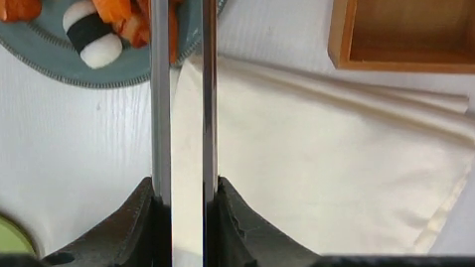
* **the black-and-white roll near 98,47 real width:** 2.8 cm.
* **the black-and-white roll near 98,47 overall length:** 4.8 cm.
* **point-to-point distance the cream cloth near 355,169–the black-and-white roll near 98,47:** 21.5 cm.
